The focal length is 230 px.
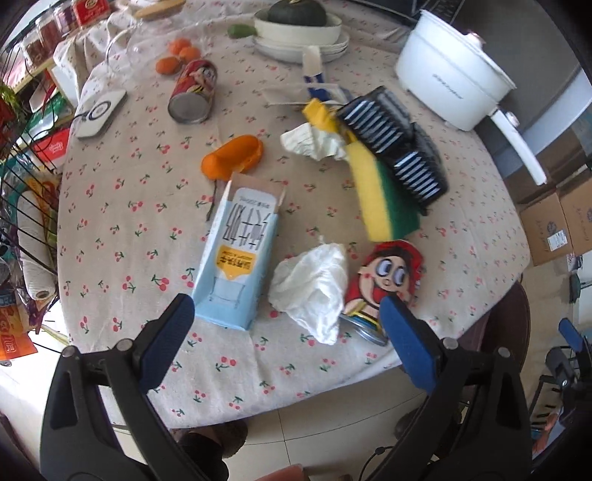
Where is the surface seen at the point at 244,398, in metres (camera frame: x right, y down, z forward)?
(-0.035, 0.138, 0.151)

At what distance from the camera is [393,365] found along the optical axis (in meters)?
0.195

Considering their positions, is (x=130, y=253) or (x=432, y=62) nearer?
(x=130, y=253)

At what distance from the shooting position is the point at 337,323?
0.174 m

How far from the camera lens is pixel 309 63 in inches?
9.03

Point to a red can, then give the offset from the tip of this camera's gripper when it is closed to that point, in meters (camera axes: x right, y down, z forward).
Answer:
[385,281], offset (0.076, 0.003, 0.029)

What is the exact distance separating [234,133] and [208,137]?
0.030m

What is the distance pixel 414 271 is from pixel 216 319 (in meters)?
0.160

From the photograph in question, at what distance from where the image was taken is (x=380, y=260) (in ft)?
0.567

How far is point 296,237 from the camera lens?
0.211 metres

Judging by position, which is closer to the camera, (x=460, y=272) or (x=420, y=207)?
(x=420, y=207)

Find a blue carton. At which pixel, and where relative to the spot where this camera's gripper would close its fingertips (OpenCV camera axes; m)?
(237, 255), offset (-0.035, -0.018, 0.030)

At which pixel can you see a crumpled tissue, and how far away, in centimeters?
[315,289], 17.6 centimeters

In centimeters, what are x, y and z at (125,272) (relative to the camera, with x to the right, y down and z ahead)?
(-15.2, 3.7, 17.4)

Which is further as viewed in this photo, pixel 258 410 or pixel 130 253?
pixel 130 253

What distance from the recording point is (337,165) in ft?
0.805

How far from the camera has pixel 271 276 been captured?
0.196 meters

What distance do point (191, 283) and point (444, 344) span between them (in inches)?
7.30

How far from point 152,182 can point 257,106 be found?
16.0cm

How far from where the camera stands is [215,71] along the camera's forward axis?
232mm
